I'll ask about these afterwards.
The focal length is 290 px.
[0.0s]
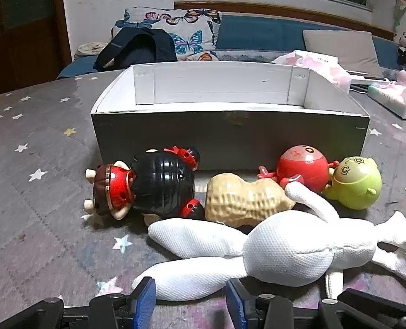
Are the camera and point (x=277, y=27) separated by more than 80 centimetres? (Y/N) Y
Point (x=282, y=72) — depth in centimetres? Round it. That's 42 centimetres.
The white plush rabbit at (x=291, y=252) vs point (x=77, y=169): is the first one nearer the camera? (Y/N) Y
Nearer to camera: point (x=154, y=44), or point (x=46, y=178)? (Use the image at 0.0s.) Point (x=46, y=178) is in front.
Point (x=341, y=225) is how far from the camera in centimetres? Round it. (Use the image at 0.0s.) Depth: 18 centimetres.
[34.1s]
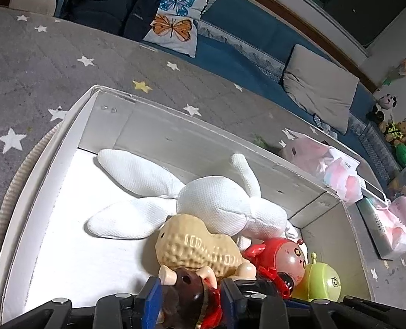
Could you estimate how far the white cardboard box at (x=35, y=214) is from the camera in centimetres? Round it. The camera is 13 centimetres from the white cardboard box at (x=35, y=214).
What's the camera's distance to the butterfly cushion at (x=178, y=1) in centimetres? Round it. It's roughly 131 centimetres from the lens.
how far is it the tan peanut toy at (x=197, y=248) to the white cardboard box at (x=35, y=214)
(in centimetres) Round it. 11 centimetres
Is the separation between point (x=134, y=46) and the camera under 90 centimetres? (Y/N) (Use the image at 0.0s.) N
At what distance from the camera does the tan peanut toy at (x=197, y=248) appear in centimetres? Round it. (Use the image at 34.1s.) The tan peanut toy at (x=197, y=248) sits about 19 centimetres away.
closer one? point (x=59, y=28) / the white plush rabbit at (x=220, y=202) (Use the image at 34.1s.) The white plush rabbit at (x=220, y=202) is closest.
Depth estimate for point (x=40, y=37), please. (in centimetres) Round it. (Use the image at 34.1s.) Roughly 34 centimetres.
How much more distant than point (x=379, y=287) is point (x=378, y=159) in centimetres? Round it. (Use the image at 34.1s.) 159 centimetres, approximately.
